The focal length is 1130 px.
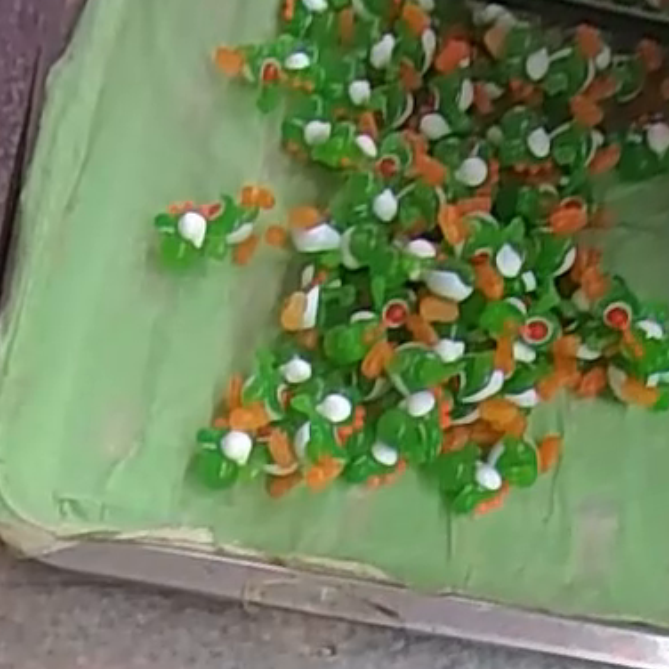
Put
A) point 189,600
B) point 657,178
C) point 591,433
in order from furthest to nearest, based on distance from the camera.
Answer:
point 657,178, point 591,433, point 189,600

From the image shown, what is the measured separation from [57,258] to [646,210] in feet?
0.647

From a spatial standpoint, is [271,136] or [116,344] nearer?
[116,344]

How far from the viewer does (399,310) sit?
1.130ft

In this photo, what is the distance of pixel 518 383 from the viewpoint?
1.147 ft

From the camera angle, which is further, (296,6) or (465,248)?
(296,6)

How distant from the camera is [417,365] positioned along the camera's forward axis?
33.5 centimetres

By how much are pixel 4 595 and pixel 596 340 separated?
7.67 inches

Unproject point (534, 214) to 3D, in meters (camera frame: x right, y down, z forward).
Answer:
(0.064, -0.038, 0.373)

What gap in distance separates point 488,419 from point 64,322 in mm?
135

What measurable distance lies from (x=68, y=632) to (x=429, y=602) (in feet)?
0.344

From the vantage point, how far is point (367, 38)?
41.7 cm

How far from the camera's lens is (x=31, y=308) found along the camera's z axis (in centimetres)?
34.9

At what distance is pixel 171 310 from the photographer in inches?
14.68

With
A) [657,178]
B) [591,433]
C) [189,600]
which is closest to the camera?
[189,600]

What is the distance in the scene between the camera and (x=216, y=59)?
413 mm

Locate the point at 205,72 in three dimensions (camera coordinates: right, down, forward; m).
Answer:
(-0.046, -0.092, 0.419)

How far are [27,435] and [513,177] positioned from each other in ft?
0.586

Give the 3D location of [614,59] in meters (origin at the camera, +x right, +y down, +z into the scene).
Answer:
(0.094, -0.091, 0.400)

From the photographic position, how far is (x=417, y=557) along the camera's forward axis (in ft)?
1.095

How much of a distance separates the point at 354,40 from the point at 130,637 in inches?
8.87

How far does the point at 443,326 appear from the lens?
0.342m
